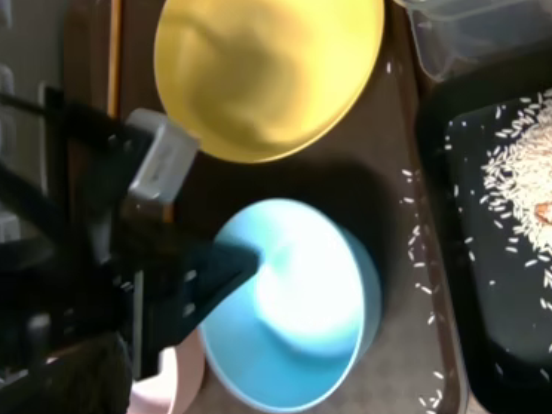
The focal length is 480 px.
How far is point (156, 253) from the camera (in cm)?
24.0
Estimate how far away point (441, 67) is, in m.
0.307
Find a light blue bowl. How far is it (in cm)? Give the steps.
Pixel: (287, 336)
Opposite edges: (274, 411), (311, 207)
Apparent size = √((311 - 274)² + (411 - 207)²) = 207 px
Real size ≈ 12.3 cm
Depth = focal length × real size / apparent size = 480 × 12.3 / 207 = 28.5 cm
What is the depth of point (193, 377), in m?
0.338
